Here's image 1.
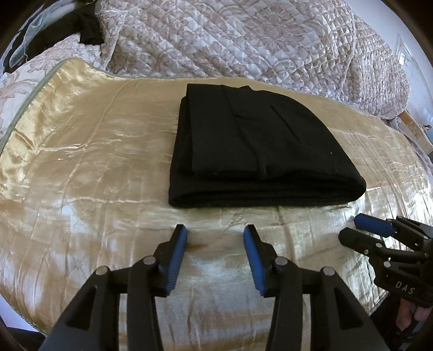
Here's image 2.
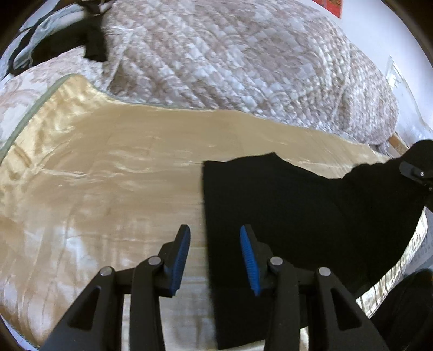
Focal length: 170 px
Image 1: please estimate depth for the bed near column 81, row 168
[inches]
5.5

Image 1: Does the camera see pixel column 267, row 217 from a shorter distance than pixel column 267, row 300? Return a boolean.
false

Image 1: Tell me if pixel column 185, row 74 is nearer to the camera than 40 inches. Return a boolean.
true

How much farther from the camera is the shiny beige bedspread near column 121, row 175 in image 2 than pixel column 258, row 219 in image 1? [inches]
2.0

